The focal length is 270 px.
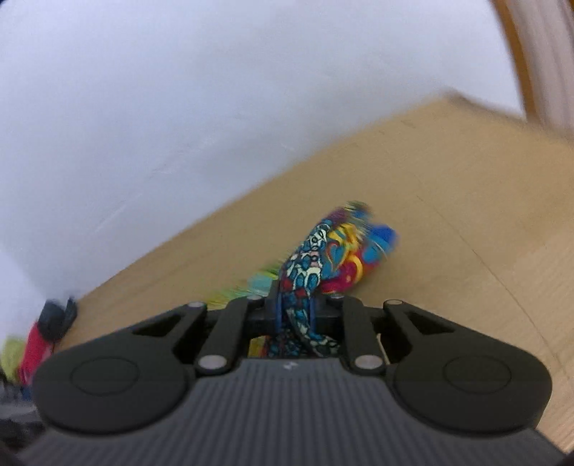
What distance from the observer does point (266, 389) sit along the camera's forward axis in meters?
0.05

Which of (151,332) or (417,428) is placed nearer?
(417,428)

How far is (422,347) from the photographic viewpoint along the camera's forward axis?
0.06 m

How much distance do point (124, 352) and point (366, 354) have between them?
6.5 cm

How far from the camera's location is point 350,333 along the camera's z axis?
7.5cm

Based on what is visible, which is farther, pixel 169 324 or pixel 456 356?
pixel 169 324

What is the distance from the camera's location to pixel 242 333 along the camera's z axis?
0.260 ft

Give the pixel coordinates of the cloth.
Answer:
(309,272)

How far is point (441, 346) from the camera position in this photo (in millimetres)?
62

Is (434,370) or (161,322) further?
(161,322)

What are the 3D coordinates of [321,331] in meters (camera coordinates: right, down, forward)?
(0.012, 0.035, 0.104)

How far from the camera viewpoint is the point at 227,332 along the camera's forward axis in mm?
77

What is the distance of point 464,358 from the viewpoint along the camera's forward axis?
0.181ft

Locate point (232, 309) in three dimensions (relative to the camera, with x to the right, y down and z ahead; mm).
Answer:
(-22, 23, 94)

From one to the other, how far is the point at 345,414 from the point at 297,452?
1.3cm

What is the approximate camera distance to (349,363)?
60 millimetres

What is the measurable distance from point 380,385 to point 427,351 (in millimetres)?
19

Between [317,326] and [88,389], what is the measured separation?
85 millimetres
